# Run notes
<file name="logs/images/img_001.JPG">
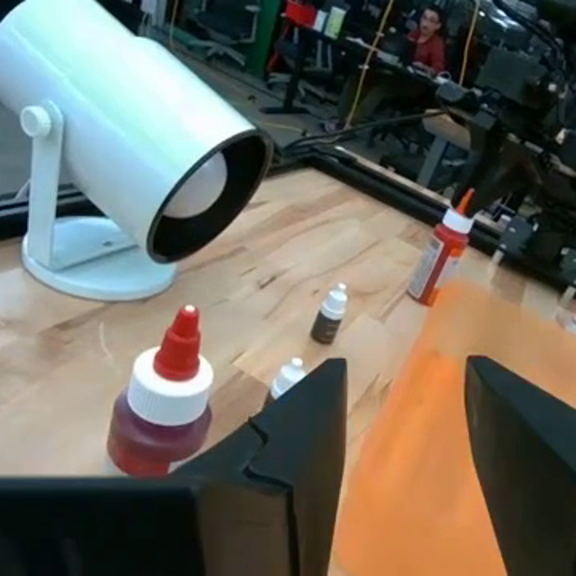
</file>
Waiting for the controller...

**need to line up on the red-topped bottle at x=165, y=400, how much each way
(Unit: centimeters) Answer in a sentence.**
7.6 centimeters to the left and 3.7 centimeters down should do it.

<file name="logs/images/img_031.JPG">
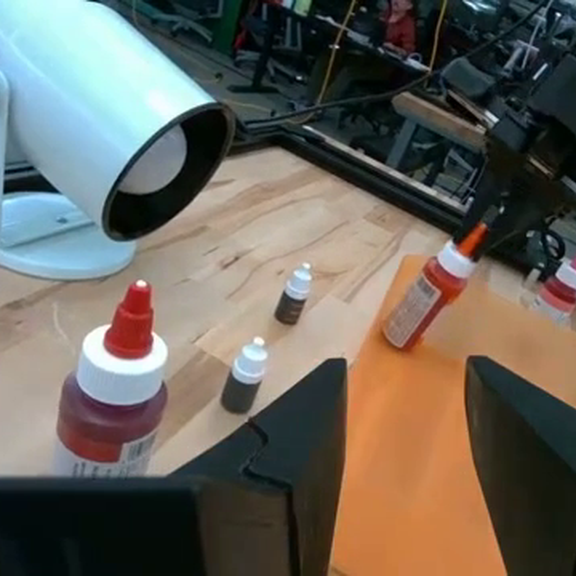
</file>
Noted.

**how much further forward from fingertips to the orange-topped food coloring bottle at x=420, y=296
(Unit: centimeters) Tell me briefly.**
Something like 27.9 centimeters.

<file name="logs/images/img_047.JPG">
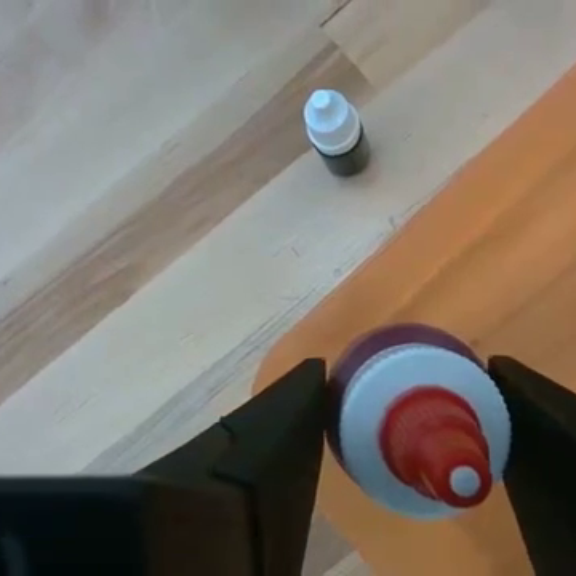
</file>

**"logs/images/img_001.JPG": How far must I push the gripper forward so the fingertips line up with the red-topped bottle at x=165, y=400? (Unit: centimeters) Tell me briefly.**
It's 5.3 centimeters.

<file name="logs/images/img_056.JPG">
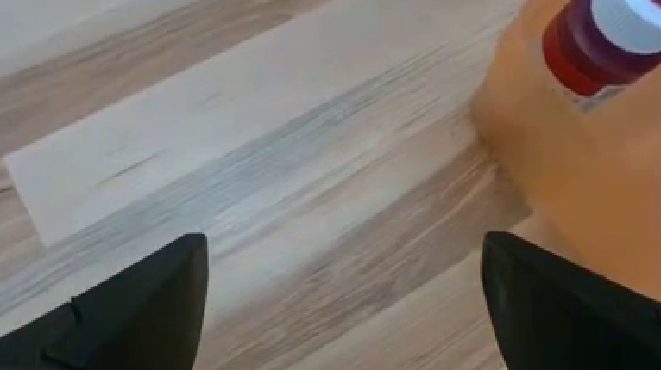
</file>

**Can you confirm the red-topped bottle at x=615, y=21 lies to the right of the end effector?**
yes

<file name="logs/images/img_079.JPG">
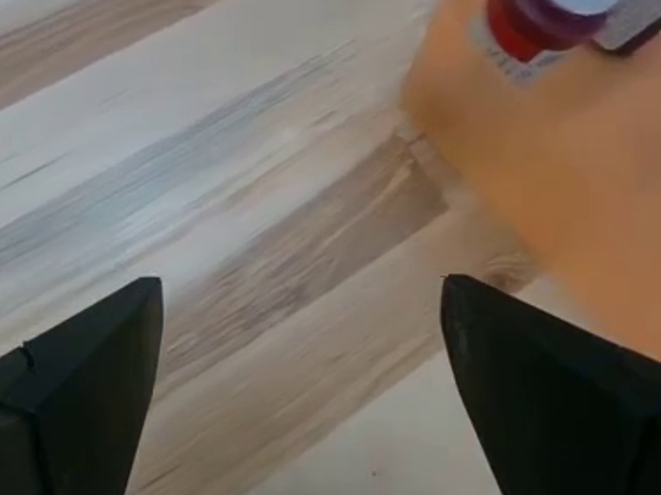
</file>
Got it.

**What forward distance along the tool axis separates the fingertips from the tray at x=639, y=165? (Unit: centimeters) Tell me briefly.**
The tray at x=639, y=165: 15.4 centimeters.

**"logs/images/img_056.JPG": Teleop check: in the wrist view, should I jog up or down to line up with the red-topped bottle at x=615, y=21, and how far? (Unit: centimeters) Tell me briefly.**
Jog 3.8 centimeters up.

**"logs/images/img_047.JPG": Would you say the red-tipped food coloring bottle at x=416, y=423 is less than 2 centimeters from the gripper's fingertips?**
no

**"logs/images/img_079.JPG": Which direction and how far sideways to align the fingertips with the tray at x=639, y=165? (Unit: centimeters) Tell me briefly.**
Around 16.5 centimeters to the right.

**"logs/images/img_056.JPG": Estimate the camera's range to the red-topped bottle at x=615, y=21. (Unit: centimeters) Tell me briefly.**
Looks like 17.9 centimeters.

